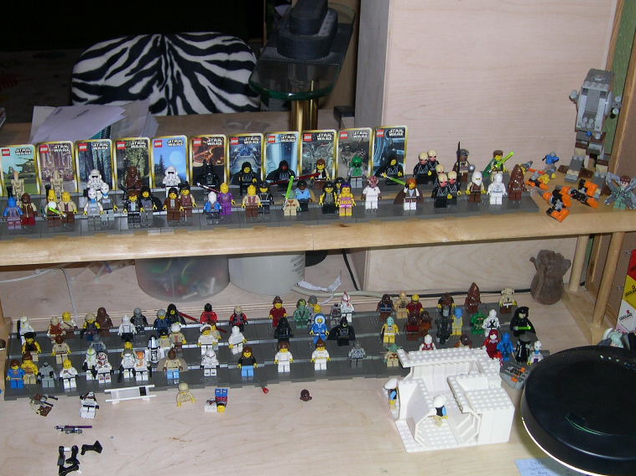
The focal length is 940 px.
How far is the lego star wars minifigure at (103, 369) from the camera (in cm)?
121.1
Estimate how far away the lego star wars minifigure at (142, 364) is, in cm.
124.9
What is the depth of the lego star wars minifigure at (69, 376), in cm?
120.3
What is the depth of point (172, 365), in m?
1.213
